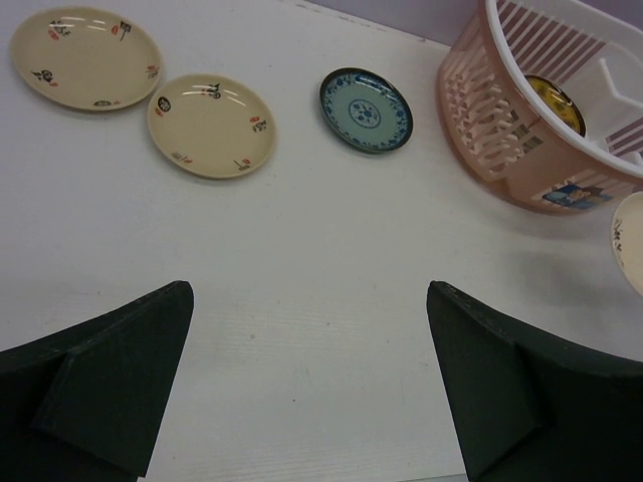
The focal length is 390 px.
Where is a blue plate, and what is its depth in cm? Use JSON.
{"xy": [365, 109], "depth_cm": 57.5}
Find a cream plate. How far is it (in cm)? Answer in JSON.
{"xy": [624, 241], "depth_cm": 43.8}
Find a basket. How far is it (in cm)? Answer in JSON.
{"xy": [516, 146], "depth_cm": 51.8}
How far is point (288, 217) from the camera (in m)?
0.468
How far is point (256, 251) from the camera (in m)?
0.438
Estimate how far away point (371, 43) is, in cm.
64.5
